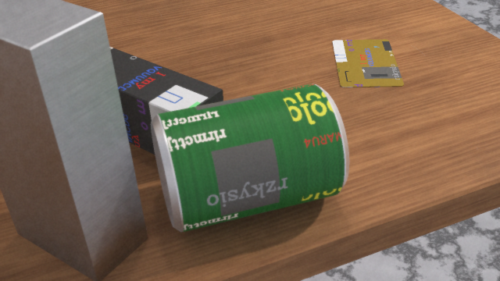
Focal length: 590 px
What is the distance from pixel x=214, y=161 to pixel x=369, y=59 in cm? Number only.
26
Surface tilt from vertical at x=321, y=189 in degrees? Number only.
14
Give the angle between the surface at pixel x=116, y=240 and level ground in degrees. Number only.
90
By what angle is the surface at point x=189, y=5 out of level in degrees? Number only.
0
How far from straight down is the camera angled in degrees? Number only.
53
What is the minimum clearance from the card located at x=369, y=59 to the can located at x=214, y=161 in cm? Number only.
10
